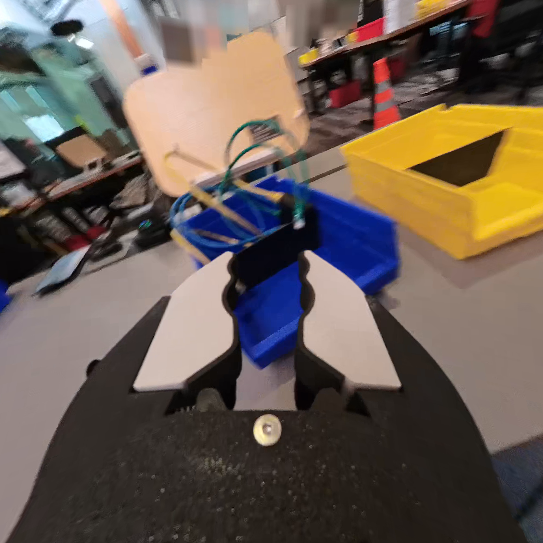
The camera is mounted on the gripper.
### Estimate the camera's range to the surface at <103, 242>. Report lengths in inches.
27.3 inches

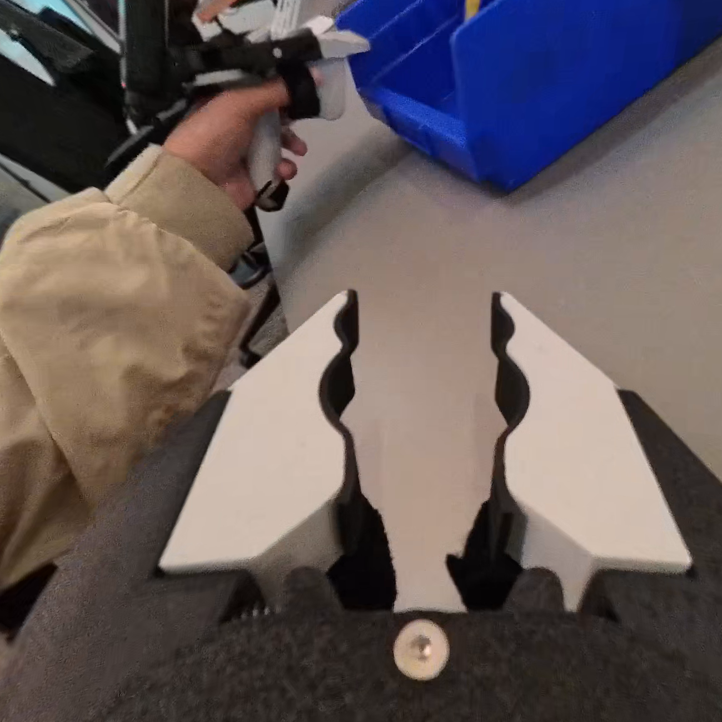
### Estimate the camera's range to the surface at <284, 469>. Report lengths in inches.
3.1 inches

